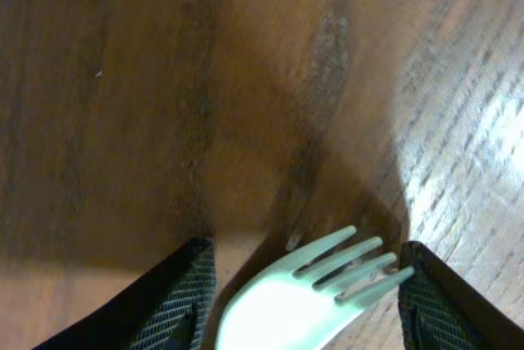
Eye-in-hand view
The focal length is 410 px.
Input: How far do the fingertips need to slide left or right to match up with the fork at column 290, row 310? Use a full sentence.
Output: The off-center distance of the fork at column 290, row 310 from the gripper centerline is 0.3 cm left.
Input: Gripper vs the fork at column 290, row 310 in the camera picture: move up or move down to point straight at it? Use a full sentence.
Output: Pointing the TCP at the fork at column 290, row 310 means moving it in the image down.
